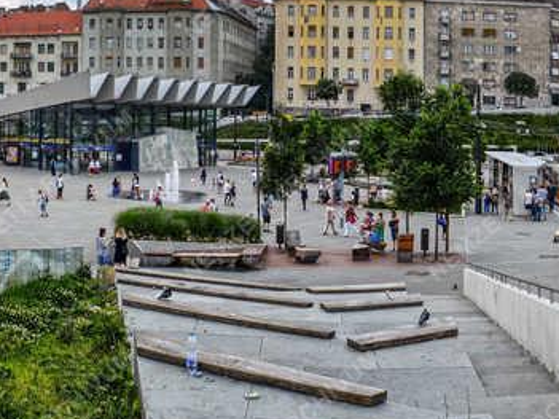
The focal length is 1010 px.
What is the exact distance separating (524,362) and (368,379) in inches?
108

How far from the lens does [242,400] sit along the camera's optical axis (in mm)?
11003

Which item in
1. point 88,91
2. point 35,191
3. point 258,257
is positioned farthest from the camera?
point 88,91

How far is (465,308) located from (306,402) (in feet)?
32.9

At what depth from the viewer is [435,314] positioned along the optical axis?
1896cm

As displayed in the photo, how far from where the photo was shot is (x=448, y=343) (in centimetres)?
1511

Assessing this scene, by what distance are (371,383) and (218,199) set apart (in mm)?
38737

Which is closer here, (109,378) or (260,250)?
(109,378)

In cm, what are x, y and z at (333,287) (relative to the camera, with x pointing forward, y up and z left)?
(2290, -175, -121)

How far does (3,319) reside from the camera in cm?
1658

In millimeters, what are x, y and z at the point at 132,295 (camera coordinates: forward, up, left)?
(18893, -1604, 2747)

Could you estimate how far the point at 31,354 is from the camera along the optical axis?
14.0 metres

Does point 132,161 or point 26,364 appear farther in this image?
point 132,161

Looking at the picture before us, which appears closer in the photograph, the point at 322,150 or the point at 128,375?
the point at 128,375

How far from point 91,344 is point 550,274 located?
1577cm

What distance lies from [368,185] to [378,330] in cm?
4001

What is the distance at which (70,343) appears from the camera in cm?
1505

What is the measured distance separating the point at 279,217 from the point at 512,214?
10.0 meters

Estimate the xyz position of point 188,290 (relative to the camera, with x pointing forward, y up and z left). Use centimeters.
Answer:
(2107, -169, 190)

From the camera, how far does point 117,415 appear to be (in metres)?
10.7

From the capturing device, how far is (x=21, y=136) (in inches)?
3054

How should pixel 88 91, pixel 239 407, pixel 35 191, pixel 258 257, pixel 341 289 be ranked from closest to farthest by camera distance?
pixel 239 407
pixel 341 289
pixel 258 257
pixel 35 191
pixel 88 91

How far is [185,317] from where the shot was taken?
1702 centimetres
